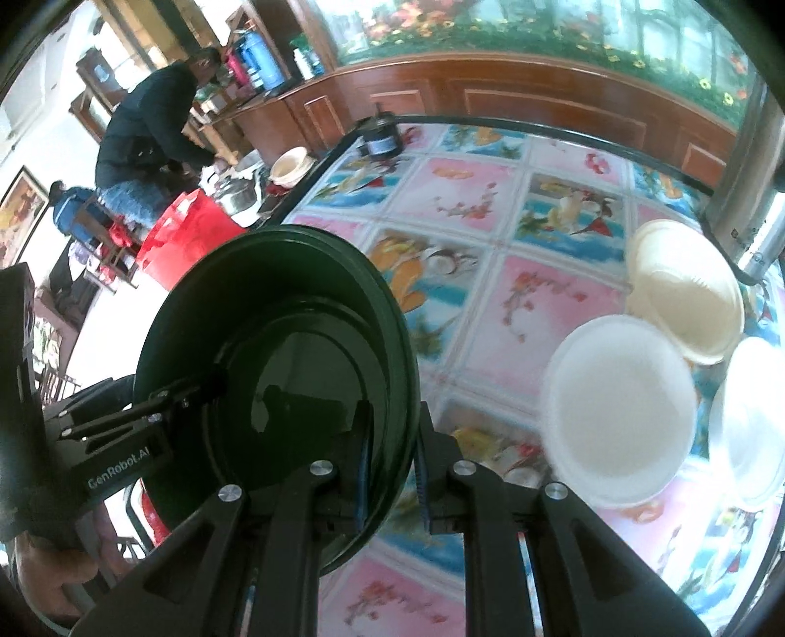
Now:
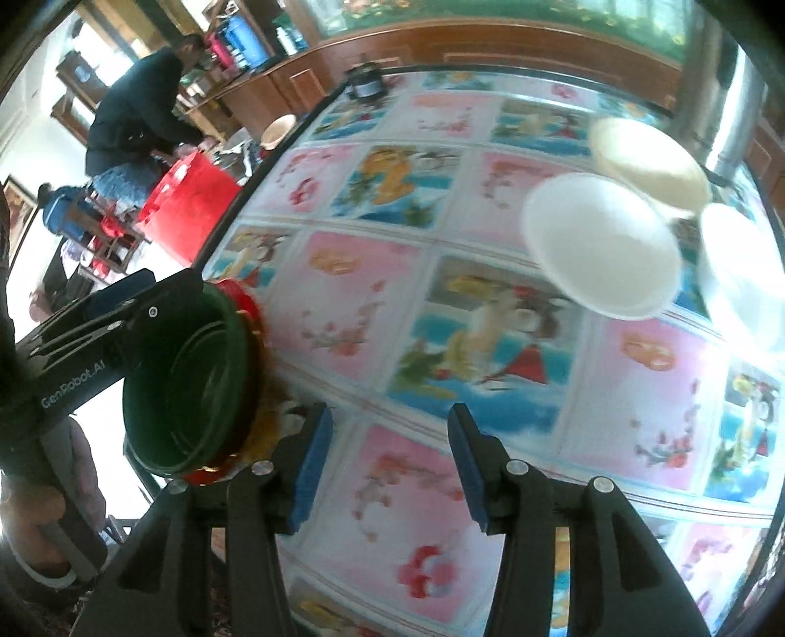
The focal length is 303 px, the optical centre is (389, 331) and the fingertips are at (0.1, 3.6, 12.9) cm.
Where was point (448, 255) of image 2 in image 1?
[454, 400]
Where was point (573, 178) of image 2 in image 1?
[607, 324]
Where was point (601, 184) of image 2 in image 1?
[636, 335]
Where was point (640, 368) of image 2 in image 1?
[627, 523]
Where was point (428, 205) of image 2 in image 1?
[438, 327]
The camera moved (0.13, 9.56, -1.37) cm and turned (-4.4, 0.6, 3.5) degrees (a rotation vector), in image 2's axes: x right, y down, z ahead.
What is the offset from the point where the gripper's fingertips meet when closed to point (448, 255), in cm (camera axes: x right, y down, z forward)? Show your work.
Match in image 1: (454, 400)
Lens distortion: small
With the camera's turn undone = (454, 400) rotated by (4.4, -0.6, -3.5) degrees = (453, 372)
Disparity in y = 372 - 255 = 117 px
Pixels from centre = 372 - 331 = 41 px
Depth = (focal length × move down - pixels from centre × move ahead) / disparity = (303 × 9.56 - 41 × (-1.37)) / 117 = (2896.68 - (-56.17)) / 117 = 2952.85 / 117 = 25.2 cm
Right of the camera ≈ 5.1 cm
Down from the camera ≈ -6.6 cm
Offset = (right, down, depth) - fingertips = (5.1, -6.6, 25.2) - (0.1, 3.6, 12.9) = (5.0, -10.2, 12.3) cm
Between the fingers? no
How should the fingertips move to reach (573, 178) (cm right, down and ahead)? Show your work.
Match in image 1: (607, 324)
Lens distortion: too large to triangulate
Depth by eye ≈ 18.5 cm
Right of the camera ≈ 14.6 cm
Down from the camera ≈ -12.2 cm
Offset = (right, down, depth) - fingertips = (14.6, -12.2, 18.5) - (0.1, 3.6, 12.9) = (14.5, -15.8, 5.6) cm
Between the fingers? no
